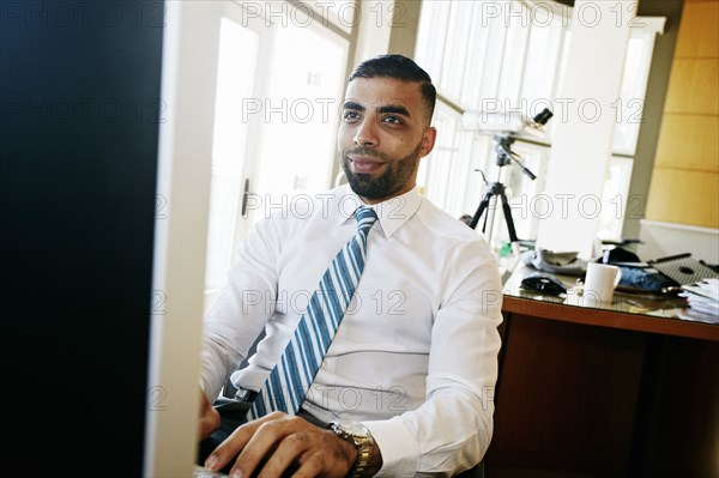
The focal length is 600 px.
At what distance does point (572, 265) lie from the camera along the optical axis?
257 centimetres

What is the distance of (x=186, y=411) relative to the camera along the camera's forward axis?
34 cm

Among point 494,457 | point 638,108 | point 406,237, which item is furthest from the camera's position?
point 638,108

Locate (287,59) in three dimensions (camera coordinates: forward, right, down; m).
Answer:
(3.44, -0.41, -1.02)

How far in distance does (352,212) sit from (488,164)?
6577 mm

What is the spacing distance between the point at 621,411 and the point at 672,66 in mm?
5282

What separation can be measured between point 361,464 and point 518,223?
7571mm

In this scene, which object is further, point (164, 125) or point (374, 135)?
point (374, 135)

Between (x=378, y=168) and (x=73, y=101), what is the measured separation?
3.60 feet

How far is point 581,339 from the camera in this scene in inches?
78.3

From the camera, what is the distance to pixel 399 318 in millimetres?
1220

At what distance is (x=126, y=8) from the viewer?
308 millimetres

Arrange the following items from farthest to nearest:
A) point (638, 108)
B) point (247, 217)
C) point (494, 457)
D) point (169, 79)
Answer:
point (638, 108) > point (247, 217) > point (494, 457) > point (169, 79)

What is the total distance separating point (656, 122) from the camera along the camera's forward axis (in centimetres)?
694

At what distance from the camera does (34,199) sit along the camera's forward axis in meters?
0.32

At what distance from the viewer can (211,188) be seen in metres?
0.33

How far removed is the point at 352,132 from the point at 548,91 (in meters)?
6.91

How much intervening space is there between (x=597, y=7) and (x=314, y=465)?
135 inches

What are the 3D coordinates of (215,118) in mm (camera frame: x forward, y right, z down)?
(318, -76, -64)

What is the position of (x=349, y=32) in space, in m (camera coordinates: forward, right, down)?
(3.50, -0.06, -1.19)

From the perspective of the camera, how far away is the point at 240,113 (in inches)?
119

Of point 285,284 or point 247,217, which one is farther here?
point 247,217

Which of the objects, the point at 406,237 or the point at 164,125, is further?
the point at 406,237
